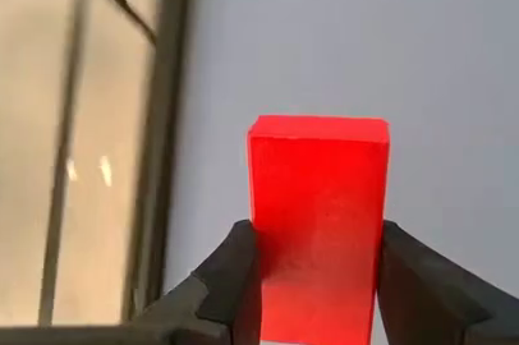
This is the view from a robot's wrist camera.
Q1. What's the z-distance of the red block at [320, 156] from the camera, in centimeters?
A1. 8.9

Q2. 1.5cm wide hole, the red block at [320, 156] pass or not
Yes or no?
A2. No

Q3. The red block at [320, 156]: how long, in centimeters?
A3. 5.9

